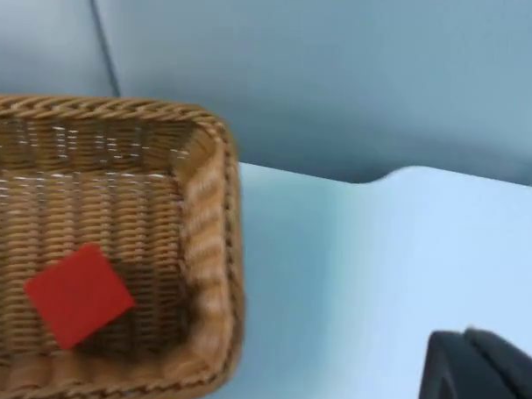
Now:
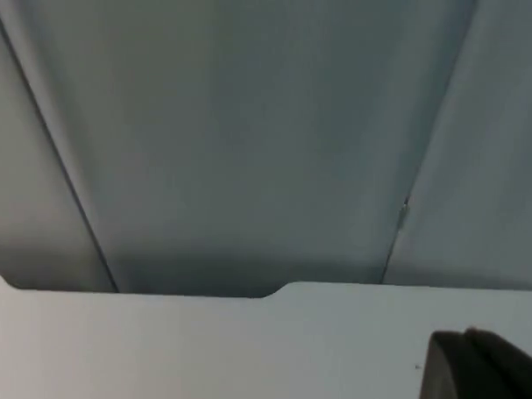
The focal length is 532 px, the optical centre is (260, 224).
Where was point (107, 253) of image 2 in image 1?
[115, 80]
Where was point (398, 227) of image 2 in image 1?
out of view
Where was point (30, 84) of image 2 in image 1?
out of view
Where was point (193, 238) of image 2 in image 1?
[263, 76]
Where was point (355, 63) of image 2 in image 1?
out of view
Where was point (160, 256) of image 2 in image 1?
[201, 97]
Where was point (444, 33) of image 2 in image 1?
out of view
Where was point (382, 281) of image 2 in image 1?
[530, 182]
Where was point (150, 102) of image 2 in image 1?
out of view
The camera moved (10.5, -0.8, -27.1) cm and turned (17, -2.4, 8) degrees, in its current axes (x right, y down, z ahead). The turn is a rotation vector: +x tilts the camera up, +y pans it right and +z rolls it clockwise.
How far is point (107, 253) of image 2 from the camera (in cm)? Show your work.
In image 1: (115, 80)
Lens distortion: small
With the camera's turn undone = (115, 80) rotated by (-17, 2.4, -8) degrees = (136, 260)
Parallax in x = 136 - 107 = 29 px
Pixels from centre = 136 - 260 = -124 px
Depth = (focal length * move right - pixels from centre * move ahead) / parallax = (532 * 10.5 - (-124) * (-27.1)) / 29 = (5586 - 3360.4) / 29 = 2225.6 / 29 = 76.7 cm
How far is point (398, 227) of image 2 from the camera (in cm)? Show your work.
In image 1: out of view, so can't triangulate
Depth by eye ≈ 67.2 cm
